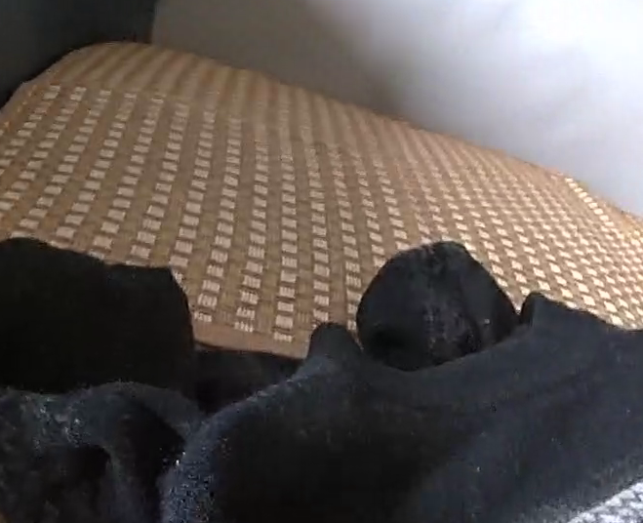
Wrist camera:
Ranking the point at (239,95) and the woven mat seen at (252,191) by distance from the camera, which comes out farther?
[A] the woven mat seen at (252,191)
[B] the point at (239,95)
[B] the point at (239,95)
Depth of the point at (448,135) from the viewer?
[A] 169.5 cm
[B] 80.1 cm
[B] 80.1 cm
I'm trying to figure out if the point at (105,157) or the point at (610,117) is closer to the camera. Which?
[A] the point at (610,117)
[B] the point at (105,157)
[B] the point at (105,157)
